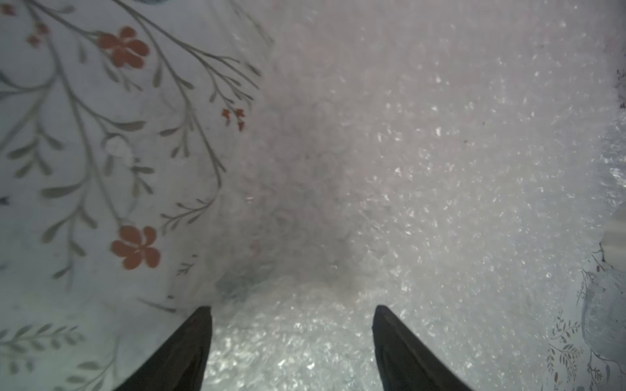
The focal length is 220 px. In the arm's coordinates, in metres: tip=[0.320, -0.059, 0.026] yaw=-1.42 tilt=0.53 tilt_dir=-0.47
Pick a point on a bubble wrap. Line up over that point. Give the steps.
Bubble wrap: at (424, 189)
Spot straight below the gripper: (289, 298)
Gap right in the picture ≈ 0.085 m
Gap up in the picture ≈ 0.051 m
Picture right, in the arm's axes = (cos(yaw), sin(yaw)) = (cos(-1.42), sin(-1.42)) = (0.150, -0.989)
Picture up, in the arm's axes = (-sin(yaw), cos(yaw)) = (0.989, 0.150)
Move = gap right × picture right + gap up × picture up = 0.085 × (0.150, -0.989) + 0.051 × (0.989, 0.150) = (0.063, -0.076) m
Target = tip + move = (0.320, -0.059) + (0.063, -0.076) = (0.383, -0.135) m
Length of the move = √(0.063² + (-0.076)²) = 0.099 m
Lined up before moving (within 0.02 m)? 0.099 ≥ 0.02, so no
